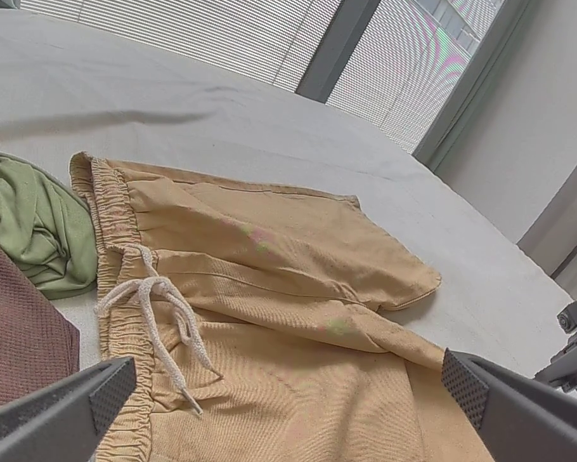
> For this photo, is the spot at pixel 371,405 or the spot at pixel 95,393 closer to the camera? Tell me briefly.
The spot at pixel 95,393 is closer.
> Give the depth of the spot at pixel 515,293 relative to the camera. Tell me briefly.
I'd say 0.65 meters.
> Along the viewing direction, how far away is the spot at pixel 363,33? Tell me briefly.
It's about 1.34 meters away.
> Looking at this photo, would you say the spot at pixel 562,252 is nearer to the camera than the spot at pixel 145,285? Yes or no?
no
